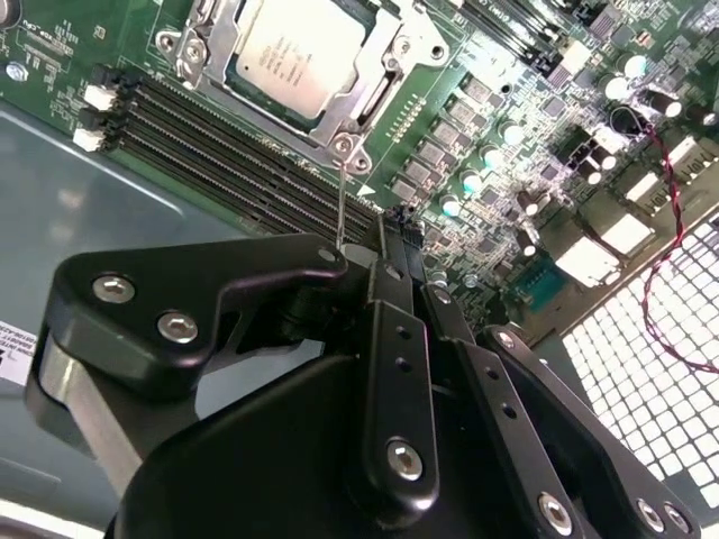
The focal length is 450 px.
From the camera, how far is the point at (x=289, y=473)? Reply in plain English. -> In this image, the depth of the point at (x=289, y=473) is roughly 0.06 metres.
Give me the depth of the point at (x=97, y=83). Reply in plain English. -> Seen from the camera, the point at (x=97, y=83) lies at a depth of 0.18 metres.
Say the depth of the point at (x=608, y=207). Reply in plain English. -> The depth of the point at (x=608, y=207) is 0.19 metres.
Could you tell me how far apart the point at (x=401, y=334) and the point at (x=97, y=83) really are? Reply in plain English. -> The straight-line distance between the point at (x=401, y=334) and the point at (x=97, y=83) is 0.17 metres.
